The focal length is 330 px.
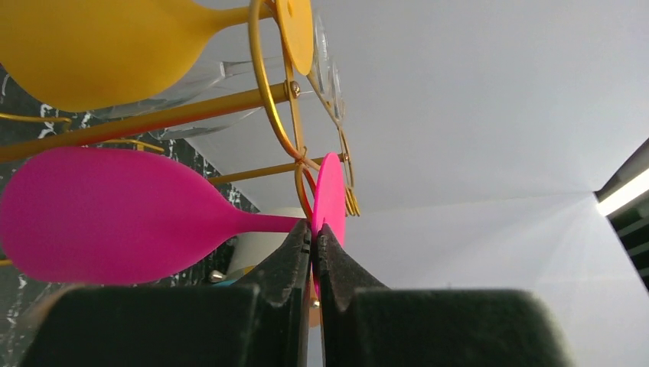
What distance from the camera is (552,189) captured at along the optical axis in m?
0.942

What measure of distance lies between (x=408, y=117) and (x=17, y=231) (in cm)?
61.1

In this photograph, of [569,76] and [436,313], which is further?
[569,76]

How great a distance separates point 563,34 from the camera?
1.612 ft

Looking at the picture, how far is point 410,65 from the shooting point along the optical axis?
0.539 meters

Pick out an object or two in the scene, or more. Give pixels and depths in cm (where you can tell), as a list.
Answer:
- top rails [153,121]: 18.6 cm
- pink glass [115,218]

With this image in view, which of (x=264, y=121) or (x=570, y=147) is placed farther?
(x=570, y=147)

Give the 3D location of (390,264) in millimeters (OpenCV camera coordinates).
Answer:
(212, 227, 971)

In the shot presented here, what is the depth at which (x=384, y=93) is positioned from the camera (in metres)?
0.593

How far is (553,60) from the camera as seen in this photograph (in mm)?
533

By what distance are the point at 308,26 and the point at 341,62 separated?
33.4 centimetres

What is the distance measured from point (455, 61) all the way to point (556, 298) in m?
0.697

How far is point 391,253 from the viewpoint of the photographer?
984mm

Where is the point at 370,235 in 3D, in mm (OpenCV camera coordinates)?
(161, 151, 1020)

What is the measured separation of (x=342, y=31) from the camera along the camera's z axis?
474 millimetres

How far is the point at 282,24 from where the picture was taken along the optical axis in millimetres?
159

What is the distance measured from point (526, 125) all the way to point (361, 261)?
56.0 centimetres

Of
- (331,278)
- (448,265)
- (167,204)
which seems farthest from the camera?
(448,265)
